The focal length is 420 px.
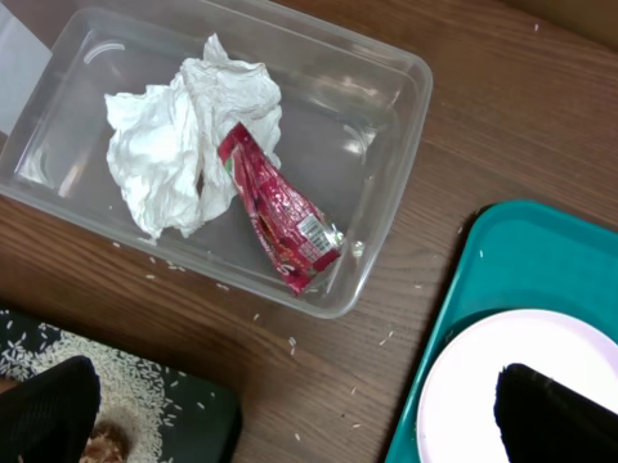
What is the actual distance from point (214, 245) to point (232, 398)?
0.417 ft

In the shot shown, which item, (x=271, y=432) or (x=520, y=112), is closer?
(x=271, y=432)

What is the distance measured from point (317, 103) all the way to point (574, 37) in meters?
0.261

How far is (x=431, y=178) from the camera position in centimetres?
38.0

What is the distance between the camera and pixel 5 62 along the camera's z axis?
1.034 ft

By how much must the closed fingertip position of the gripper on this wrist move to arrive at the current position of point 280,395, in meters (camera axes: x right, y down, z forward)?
(-0.021, 0.101, 0.248)

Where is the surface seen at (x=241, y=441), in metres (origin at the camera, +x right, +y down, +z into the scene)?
(-0.055, 0.171, 0.336)

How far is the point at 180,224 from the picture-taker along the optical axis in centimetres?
33.6

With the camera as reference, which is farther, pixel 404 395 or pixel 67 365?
pixel 404 395

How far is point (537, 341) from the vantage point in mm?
348

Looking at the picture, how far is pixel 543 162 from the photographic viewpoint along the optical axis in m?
0.385

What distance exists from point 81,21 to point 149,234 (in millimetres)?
219

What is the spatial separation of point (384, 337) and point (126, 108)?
29.8cm

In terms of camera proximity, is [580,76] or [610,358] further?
[580,76]

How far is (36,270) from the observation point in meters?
0.354

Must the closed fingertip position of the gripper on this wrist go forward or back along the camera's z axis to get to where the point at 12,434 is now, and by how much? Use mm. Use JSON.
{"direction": "back", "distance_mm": 28}

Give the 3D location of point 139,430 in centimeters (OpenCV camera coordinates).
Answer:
(-13.6, 16.0, 33.1)

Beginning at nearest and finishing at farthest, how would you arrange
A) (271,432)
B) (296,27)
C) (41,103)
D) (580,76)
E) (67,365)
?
(67,365) → (296,27) → (271,432) → (41,103) → (580,76)

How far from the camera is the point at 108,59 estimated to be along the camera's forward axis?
0.385 m

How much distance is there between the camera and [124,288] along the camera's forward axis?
13.91 inches

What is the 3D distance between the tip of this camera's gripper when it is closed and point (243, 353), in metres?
0.266

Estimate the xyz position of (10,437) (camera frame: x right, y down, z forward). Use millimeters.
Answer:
(-49, 34, 66)

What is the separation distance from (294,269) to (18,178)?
0.855ft

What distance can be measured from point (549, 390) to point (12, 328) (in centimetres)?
39.7

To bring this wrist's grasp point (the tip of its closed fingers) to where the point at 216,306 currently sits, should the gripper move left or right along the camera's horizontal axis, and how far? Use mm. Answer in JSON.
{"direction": "left", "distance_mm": 75}

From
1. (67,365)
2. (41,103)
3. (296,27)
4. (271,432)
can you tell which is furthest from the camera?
(41,103)

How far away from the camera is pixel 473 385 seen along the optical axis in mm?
343
